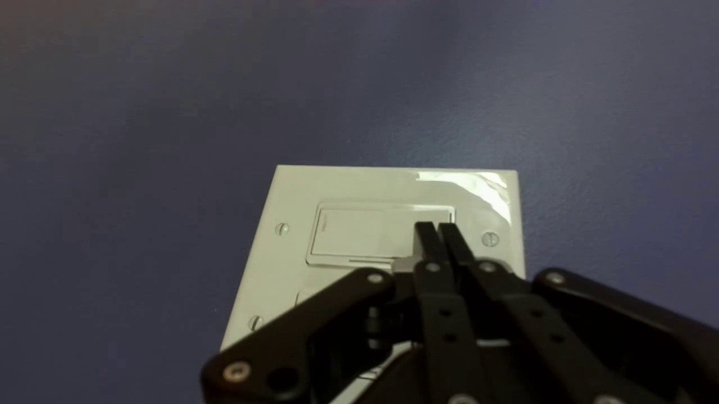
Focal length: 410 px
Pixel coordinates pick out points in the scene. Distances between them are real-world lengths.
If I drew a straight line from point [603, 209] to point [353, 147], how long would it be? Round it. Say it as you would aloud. twelve centimetres
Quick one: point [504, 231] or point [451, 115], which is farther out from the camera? point [451, 115]
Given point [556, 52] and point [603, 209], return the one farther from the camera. point [556, 52]
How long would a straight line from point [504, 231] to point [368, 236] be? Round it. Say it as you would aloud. six centimetres
